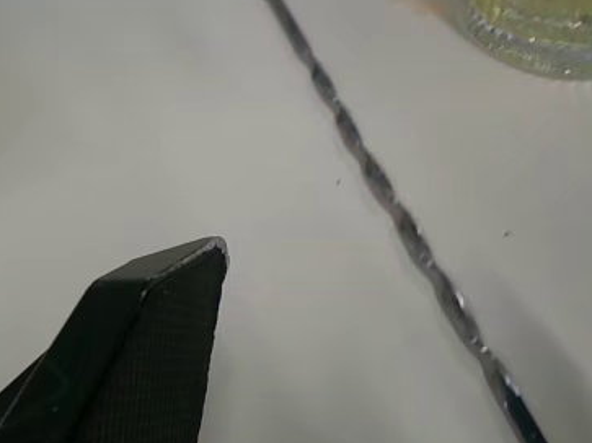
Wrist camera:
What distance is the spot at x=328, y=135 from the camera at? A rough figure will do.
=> around 18 centimeters
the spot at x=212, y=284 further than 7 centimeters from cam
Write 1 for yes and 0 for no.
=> 1
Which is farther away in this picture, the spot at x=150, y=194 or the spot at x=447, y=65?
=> the spot at x=447, y=65
